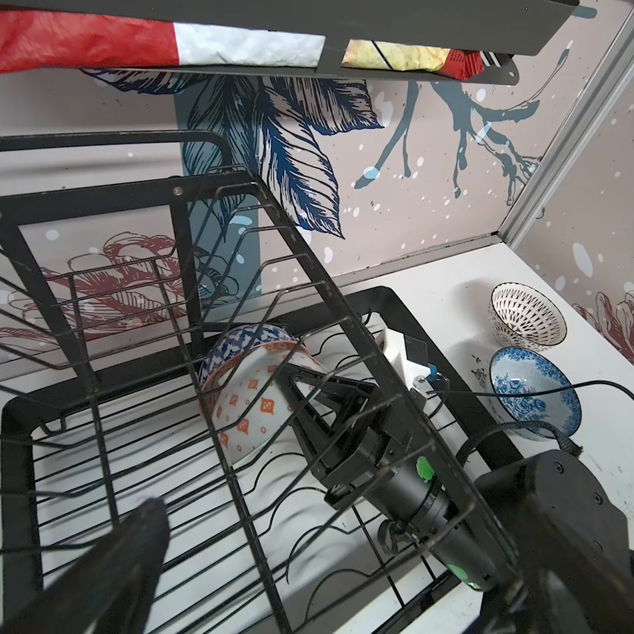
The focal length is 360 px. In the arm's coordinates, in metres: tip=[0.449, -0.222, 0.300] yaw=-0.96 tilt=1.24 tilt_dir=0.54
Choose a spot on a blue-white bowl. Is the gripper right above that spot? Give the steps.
Blue-white bowl: pixel (241, 338)
Going straight down, the gripper lands at: (268, 627)
Offset right in the image ≈ -0.054 m
Offset up in the image ≈ 0.177 m
Image right, in the arm's axes = (cos(yaw), sin(yaw)) = (cos(-0.96), sin(-0.96)) = (0.574, -0.819)
Image up, in the arm's axes = (-sin(yaw), cos(yaw)) = (0.819, 0.574)
Move = offset right × image right + offset up × image up = -0.054 × (0.574, -0.819) + 0.177 × (0.819, 0.574) = (0.114, 0.146) m
Goal = tip + move = (0.449, -0.222) + (0.114, 0.146) = (0.563, -0.076) m
Length of the move = √(0.114² + 0.146²) = 0.185 m
Lined up (within 0.02 m)? 0.185 ≥ 0.02, so no
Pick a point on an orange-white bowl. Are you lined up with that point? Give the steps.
Orange-white bowl: pixel (246, 412)
Going straight down, the gripper lands at: (268, 627)
Offset right in the image ≈ -0.038 m
Offset up in the image ≈ 0.107 m
Image right, in the arm's axes = (cos(yaw), sin(yaw)) = (cos(-0.96), sin(-0.96)) = (0.574, -0.819)
Image up, in the arm's axes = (-sin(yaw), cos(yaw)) = (0.819, 0.574)
Move = offset right × image right + offset up × image up = -0.038 × (0.574, -0.819) + 0.107 × (0.819, 0.574) = (0.066, 0.093) m
Goal = tip + move = (0.449, -0.222) + (0.066, 0.093) = (0.515, -0.129) m
Length of the move = √(0.066² + 0.093²) = 0.114 m
Lined up (within 0.02 m)? 0.114 ≥ 0.02, so no
